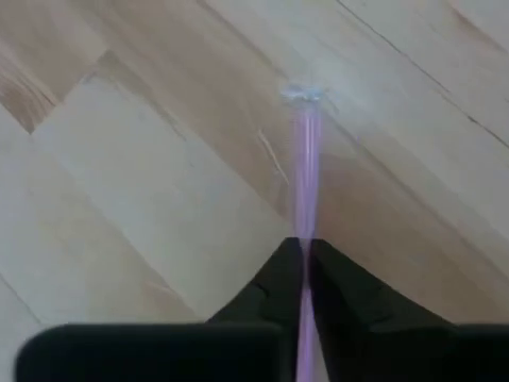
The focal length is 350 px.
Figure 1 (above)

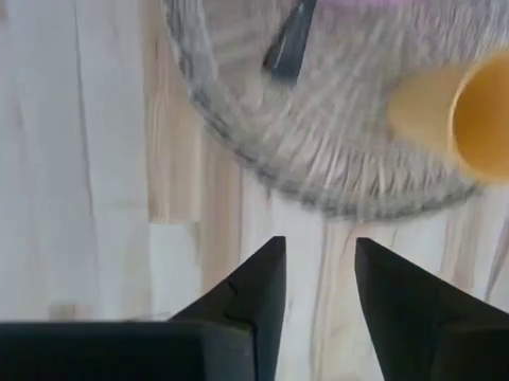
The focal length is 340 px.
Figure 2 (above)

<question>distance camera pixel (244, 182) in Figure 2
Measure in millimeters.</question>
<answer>roughly 303 mm</answer>
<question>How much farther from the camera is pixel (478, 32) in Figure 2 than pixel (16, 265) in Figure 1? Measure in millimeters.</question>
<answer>140 mm</answer>
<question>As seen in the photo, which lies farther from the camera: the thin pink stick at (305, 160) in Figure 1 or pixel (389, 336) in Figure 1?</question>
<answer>the thin pink stick at (305, 160) in Figure 1</answer>
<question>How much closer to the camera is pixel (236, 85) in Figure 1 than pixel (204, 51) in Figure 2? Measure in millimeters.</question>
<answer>143 mm</answer>
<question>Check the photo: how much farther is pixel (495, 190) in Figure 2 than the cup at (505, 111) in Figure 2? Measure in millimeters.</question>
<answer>roughly 105 mm</answer>
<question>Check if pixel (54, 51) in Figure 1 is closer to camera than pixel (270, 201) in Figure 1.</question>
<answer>no</answer>
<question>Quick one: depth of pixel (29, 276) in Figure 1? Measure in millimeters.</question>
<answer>roughly 137 mm</answer>
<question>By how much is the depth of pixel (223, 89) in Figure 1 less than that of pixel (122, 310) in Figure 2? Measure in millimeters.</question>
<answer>202 mm</answer>
